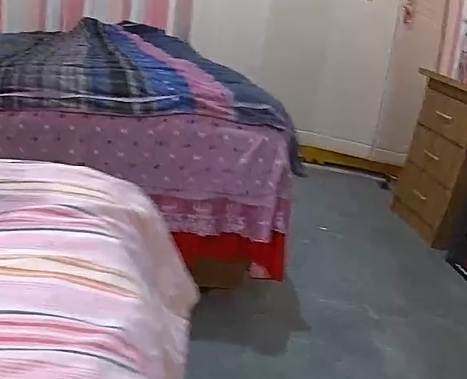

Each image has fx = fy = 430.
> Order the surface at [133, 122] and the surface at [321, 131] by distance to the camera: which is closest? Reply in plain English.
Out of the surface at [133, 122] and the surface at [321, 131], closest to the camera is the surface at [133, 122].
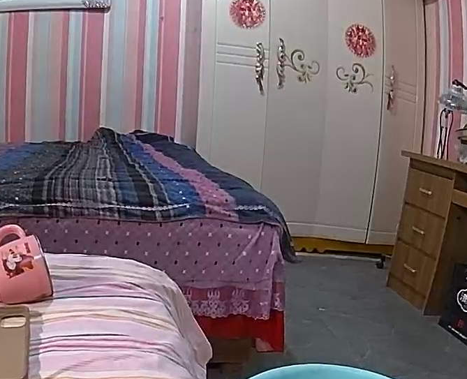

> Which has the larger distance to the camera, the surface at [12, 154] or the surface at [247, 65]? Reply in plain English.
Between the surface at [247, 65] and the surface at [12, 154], the one that lies farther from the camera is the surface at [247, 65].
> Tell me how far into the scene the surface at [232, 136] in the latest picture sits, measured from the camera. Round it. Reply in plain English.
The z-distance from the camera to the surface at [232, 136] in the latest picture is 96 in.
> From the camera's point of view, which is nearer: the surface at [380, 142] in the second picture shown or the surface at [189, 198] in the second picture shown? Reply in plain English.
Depth-wise, of the surface at [380, 142] in the second picture shown and the surface at [189, 198] in the second picture shown, the nearer is the surface at [189, 198] in the second picture shown.
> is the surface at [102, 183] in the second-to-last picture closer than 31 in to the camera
Yes
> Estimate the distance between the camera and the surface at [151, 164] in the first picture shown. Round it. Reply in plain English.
From where the picture was taken, the surface at [151, 164] in the first picture shown is about 33 in away.
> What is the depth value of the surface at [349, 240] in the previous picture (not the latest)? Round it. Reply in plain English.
The depth of the surface at [349, 240] in the previous picture (not the latest) is 64 in.
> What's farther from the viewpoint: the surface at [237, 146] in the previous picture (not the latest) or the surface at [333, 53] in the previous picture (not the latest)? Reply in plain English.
Of the surface at [237, 146] in the previous picture (not the latest) and the surface at [333, 53] in the previous picture (not the latest), the camera is farther from the surface at [333, 53] in the previous picture (not the latest).
